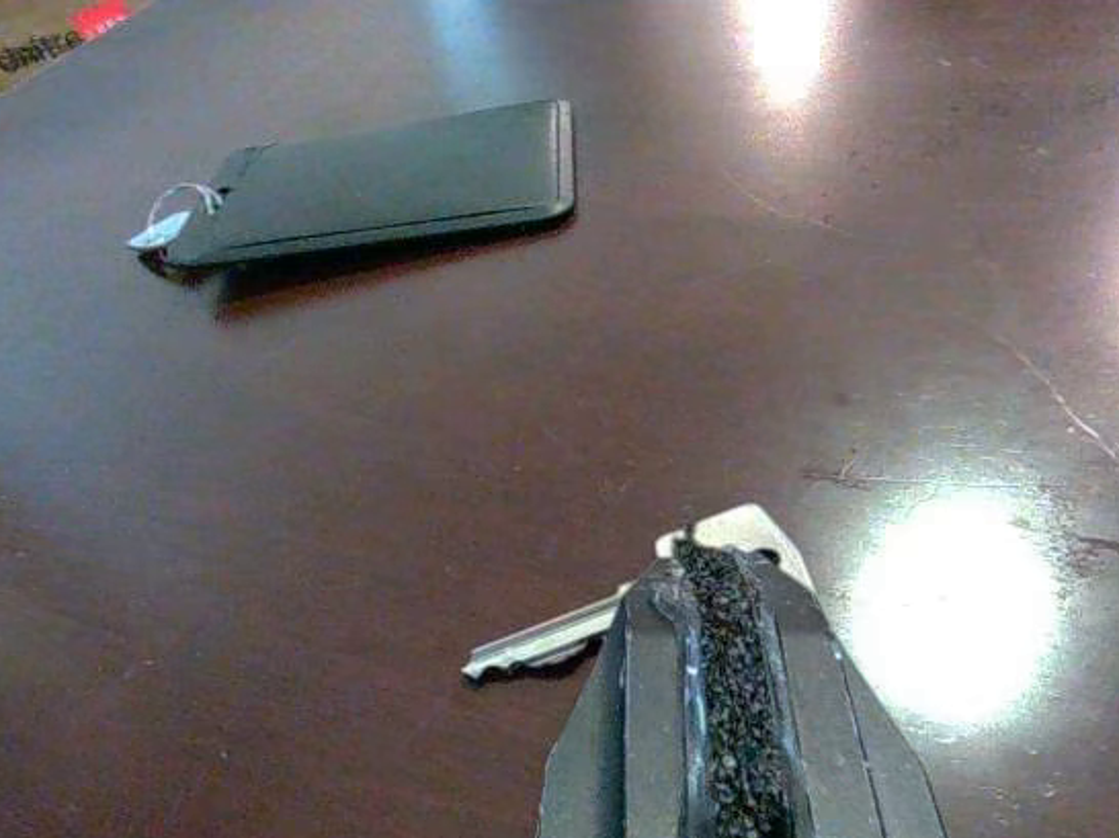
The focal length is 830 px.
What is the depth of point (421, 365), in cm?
18.5
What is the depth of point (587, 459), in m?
0.15
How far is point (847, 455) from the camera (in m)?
0.14
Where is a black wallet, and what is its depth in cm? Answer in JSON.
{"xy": [492, 169], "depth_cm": 22.5}
